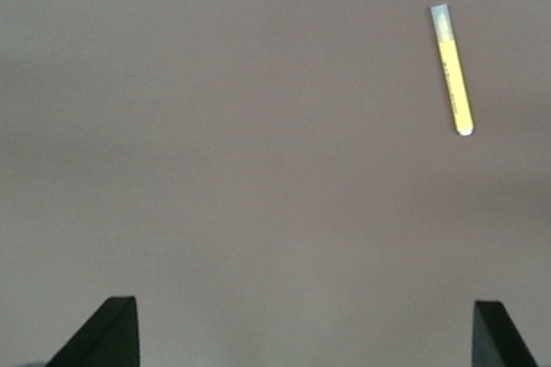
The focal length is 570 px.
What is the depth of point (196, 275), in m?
0.63
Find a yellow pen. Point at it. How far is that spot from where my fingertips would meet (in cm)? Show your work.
Where the fingertips would meet: at (311, 314), depth: about 16.4 cm
Yellow pen: at (441, 11), depth: about 54.7 cm
Ahead = object depth - fingertip depth = 54.7 - 16.4 = 38.3 cm
Right of the fingertips: about 10.0 cm
Down from the fingertips: about -15.3 cm
Straight-line distance = sqrt(ahead^2 + right^2 + down^2) = sqrt(38.3^2 + 10.0^2 + (-15.3)^2) = 42.4 cm
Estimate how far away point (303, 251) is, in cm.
62.1
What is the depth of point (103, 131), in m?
0.59
